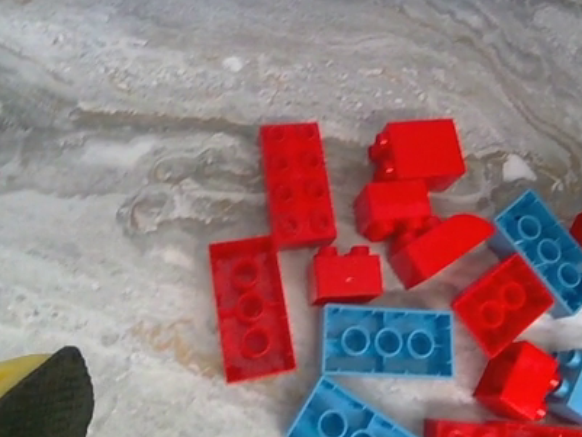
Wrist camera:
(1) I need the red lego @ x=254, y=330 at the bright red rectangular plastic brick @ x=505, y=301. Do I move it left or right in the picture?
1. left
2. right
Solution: 2.
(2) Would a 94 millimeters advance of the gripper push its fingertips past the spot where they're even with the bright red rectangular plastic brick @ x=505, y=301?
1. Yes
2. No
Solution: 2.
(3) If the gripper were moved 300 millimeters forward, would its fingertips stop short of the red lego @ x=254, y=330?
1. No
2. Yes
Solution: 1.
